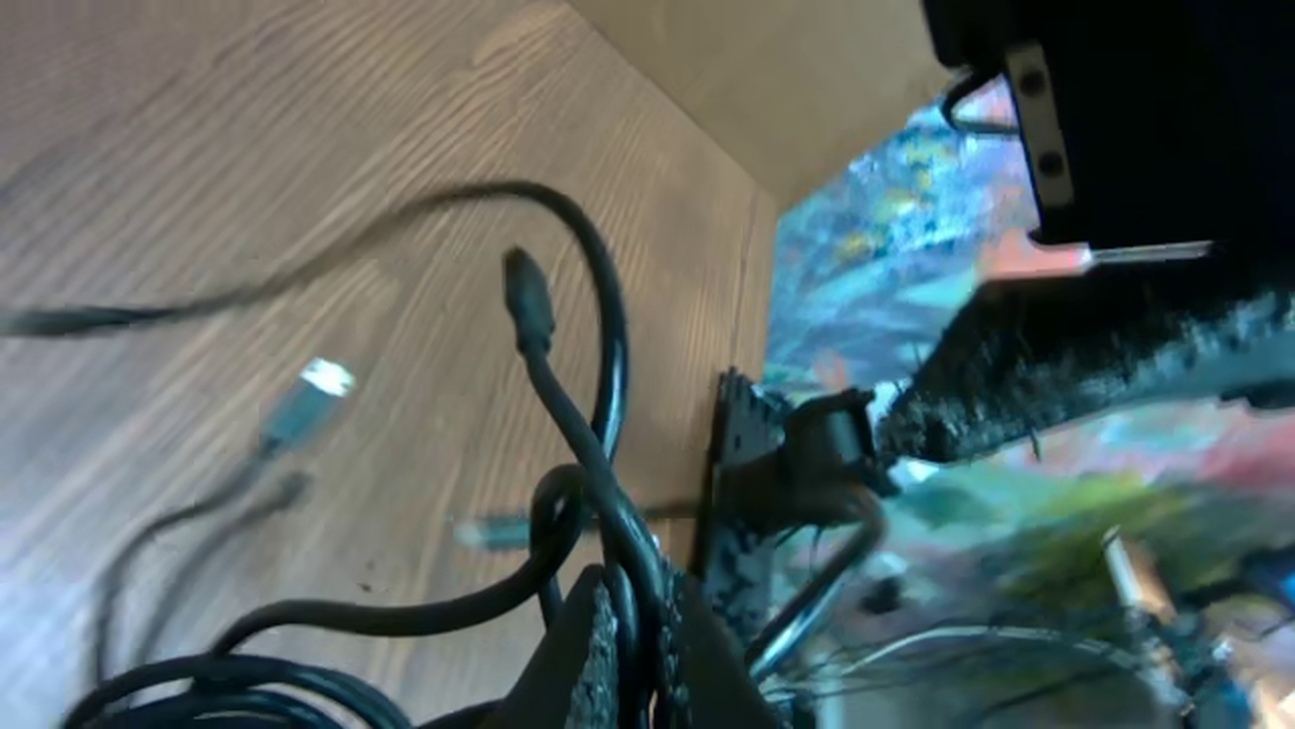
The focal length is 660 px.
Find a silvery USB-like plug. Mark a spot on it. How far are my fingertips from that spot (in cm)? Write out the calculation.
Where the fingertips would meet: at (642, 598), depth ≈ 9.5 cm
Silvery USB-like plug: at (310, 399), depth ≈ 39.0 cm
Forward = object depth − fingertip depth = 39.0 − 9.5 = 29.5 cm
Right of the fingertips ≈ -20.1 cm
Down from the fingertips ≈ -1.3 cm
Distance = √(forward² + right² + down²) = √(29.5² + (-20.1)² + (-1.3)²) = 35.7 cm
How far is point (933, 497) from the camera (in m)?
1.43
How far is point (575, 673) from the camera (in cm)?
6.3
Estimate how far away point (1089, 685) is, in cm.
122.9
